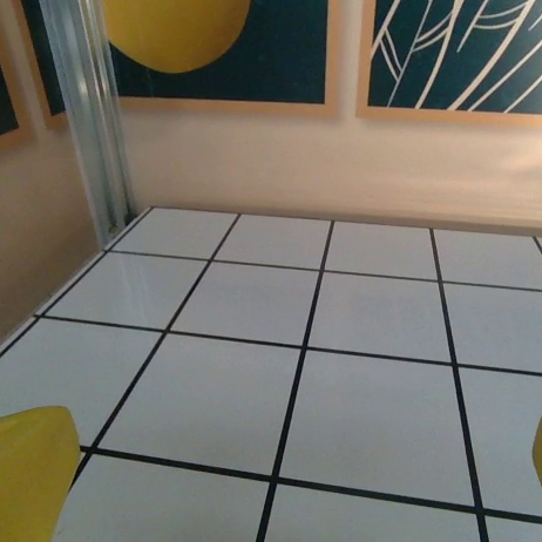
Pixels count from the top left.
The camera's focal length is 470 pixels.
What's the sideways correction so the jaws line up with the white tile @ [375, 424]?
Right: 4.1 cm
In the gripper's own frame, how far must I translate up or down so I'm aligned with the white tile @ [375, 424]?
Down: 12.6 cm
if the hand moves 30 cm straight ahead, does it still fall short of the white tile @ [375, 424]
No
